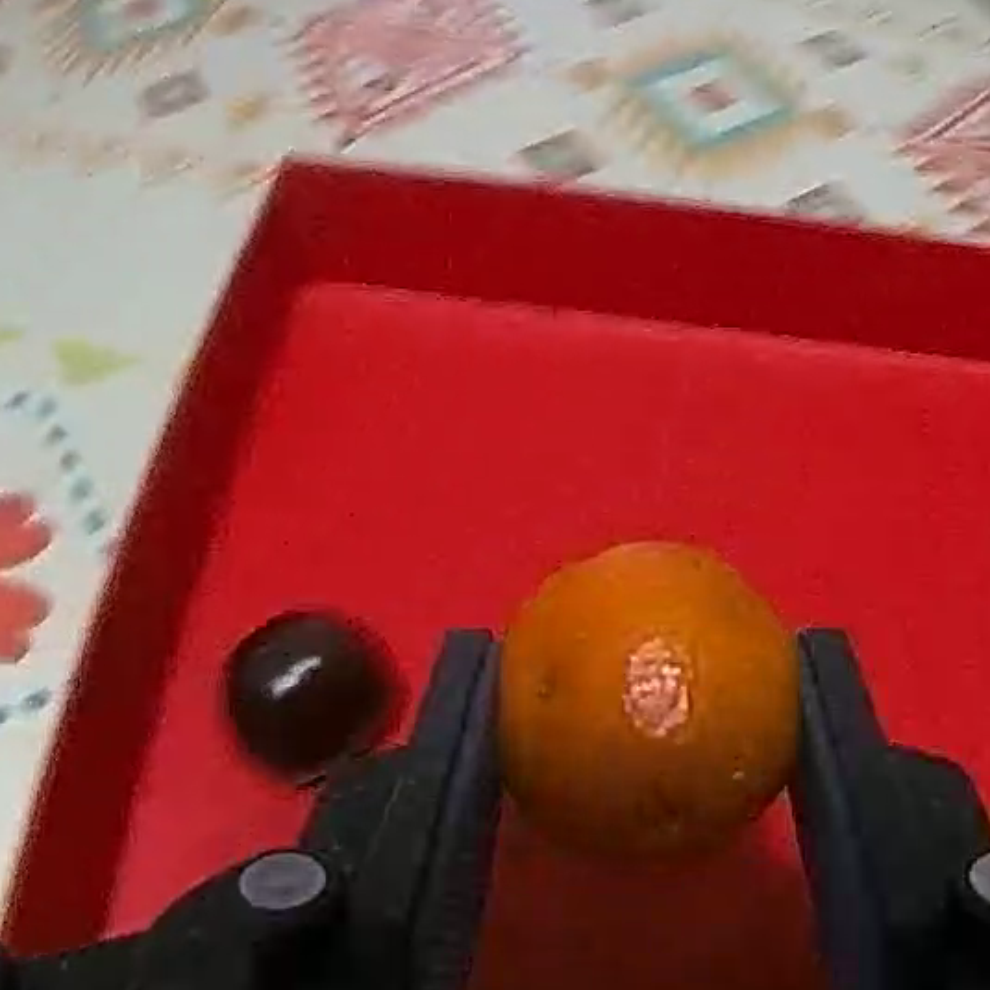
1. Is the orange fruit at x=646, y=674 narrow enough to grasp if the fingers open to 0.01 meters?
nope
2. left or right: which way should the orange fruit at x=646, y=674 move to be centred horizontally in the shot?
left
